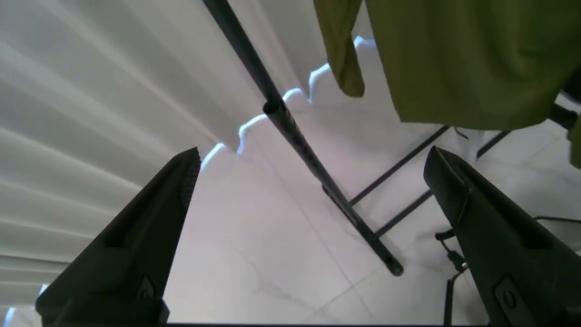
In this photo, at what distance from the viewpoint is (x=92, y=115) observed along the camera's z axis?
0.972 m

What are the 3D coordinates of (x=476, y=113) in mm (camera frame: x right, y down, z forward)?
(333, -91, 522)

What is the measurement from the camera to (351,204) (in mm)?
1083

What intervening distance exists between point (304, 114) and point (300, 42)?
1.010 feet

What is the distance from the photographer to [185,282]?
1.195 metres

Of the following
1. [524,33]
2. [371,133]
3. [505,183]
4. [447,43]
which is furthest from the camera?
[371,133]

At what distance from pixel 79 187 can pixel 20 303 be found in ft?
2.562

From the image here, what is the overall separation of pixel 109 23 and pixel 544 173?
4.528 ft

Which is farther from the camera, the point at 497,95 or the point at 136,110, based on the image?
the point at 136,110

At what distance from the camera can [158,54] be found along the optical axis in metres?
0.950

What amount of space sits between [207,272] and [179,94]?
0.703m

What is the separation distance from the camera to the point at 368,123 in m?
1.201

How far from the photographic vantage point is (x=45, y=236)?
1181mm

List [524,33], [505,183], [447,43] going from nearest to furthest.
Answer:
1. [524,33]
2. [447,43]
3. [505,183]

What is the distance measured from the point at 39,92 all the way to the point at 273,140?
0.829m

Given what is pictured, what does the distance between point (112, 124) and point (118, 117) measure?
3.9 cm

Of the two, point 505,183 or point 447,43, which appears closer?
point 447,43

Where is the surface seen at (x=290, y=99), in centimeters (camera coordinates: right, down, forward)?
(0.1, -30.9, 139.7)

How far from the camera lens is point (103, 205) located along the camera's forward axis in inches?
48.39

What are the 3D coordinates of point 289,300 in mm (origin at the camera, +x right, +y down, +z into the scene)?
(-3, 476, 1028)

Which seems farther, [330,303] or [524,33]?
[330,303]

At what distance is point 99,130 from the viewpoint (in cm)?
102.2

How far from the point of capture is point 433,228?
96.4 centimetres
